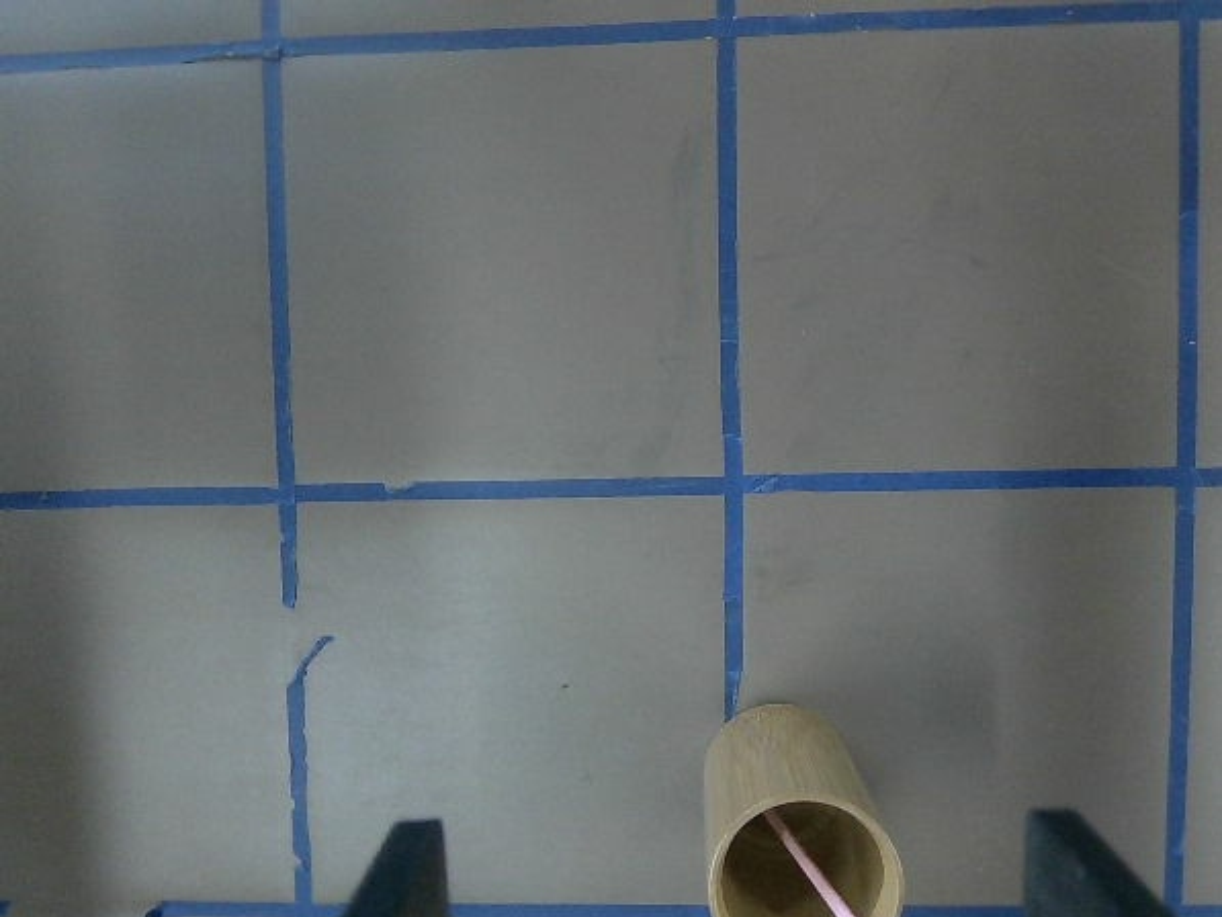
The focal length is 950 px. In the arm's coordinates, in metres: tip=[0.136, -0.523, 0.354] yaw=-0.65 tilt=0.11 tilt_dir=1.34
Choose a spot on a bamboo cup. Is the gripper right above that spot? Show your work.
Bamboo cup: pixel (780, 758)
Going straight down, the gripper lands at: (715, 593)
Offset right in the image ≈ 0.027 m
Offset up in the image ≈ -0.067 m
Image right, in the arm's axes = (cos(yaw), sin(yaw)) = (cos(-0.65), sin(-0.65)) = (0.796, -0.605)
Image up, in the arm's axes = (-sin(yaw), cos(yaw)) = (0.605, 0.796)
Move = offset right × image right + offset up × image up = 0.027 × (0.796, -0.605) + (-0.067) × (0.605, 0.796) = (-0.019, -0.070) m
Goal = tip + move = (0.136, -0.523) + (-0.019, -0.070) = (0.117, -0.593) m
Distance to move = √((-0.019)² + (-0.070)²) = 0.073 m
Lined up (within 0.02 m)? 0.073 ≥ 0.02, so no
